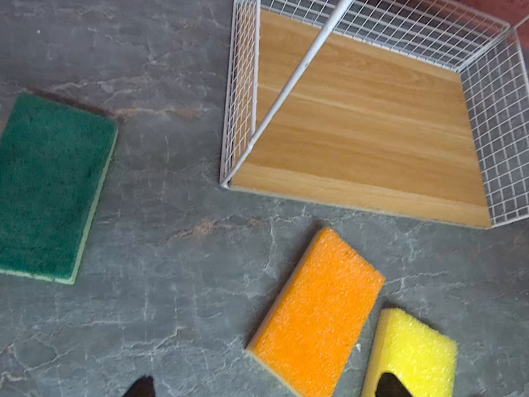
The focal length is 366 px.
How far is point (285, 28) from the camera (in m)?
0.38
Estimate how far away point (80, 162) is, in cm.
26.3
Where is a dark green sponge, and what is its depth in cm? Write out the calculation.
Position in the image: (37, 188)
Edges: (10, 274), (62, 102)
Span in the image = sqrt((62 - 10)^2 + (274 - 102)^2) = 180 px
Real span: about 11.6 cm
Depth = focal length * real span / span in the image = 366 * 11.6 / 180 = 23.6 cm
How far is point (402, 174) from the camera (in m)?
0.37
